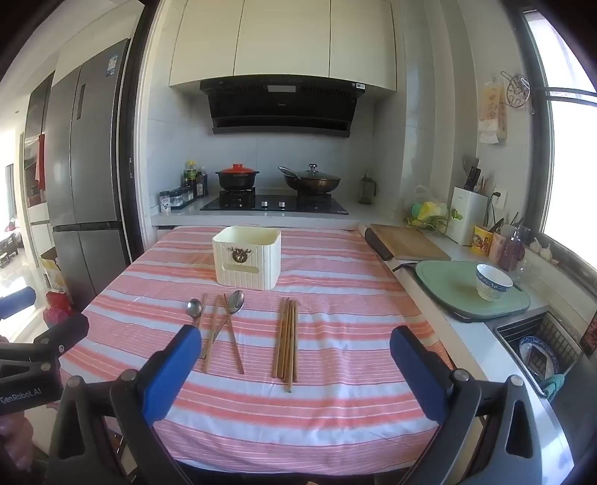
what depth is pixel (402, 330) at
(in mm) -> That's 98 mm.
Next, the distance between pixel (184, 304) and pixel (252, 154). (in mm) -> ~1217 mm
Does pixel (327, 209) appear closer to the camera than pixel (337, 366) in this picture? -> Nope
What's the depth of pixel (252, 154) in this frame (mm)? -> About 1410 mm.
